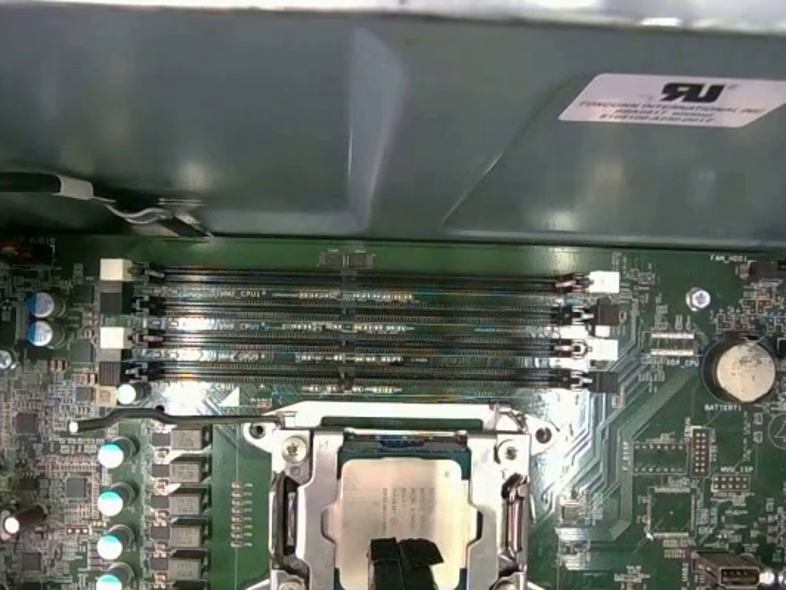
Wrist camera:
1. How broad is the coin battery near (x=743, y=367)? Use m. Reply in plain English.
The breadth of the coin battery near (x=743, y=367) is about 0.023 m.
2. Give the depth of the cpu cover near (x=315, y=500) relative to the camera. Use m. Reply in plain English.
The cpu cover near (x=315, y=500) appears at a camera distance of 0.186 m.
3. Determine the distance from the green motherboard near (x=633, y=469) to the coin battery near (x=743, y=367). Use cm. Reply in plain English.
The estimated distance from the coin battery near (x=743, y=367) to the green motherboard near (x=633, y=469) is 4.9 cm.
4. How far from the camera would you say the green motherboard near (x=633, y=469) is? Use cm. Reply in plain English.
The distance between the lens and the green motherboard near (x=633, y=469) is 19.6 cm.
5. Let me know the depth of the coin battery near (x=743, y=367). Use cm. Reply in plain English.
Looking through the camera, the coin battery near (x=743, y=367) is about 19.1 cm away.
